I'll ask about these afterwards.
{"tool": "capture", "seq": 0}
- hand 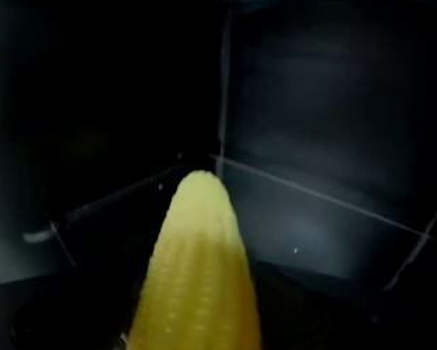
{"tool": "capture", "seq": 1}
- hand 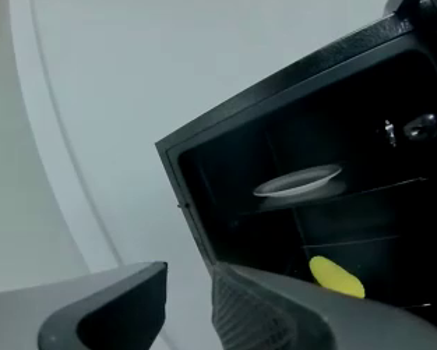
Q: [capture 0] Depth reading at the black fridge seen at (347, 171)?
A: Maybe 0.217 meters.
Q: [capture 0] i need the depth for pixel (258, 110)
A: Looks like 0.251 meters.
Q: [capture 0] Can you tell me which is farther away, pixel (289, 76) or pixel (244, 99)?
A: My answer is pixel (244, 99).
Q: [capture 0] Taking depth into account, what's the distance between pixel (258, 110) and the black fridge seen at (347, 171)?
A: My estimate is 0.123 meters.
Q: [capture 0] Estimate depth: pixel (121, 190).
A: Somewhere near 0.210 meters.
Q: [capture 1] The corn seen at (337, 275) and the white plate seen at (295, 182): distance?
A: Somewhere around 0.191 meters.
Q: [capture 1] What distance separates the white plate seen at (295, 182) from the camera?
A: Its depth is about 0.394 meters.
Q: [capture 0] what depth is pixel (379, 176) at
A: That's 0.198 meters.
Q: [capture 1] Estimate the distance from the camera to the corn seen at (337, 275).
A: Its depth is about 0.350 meters.
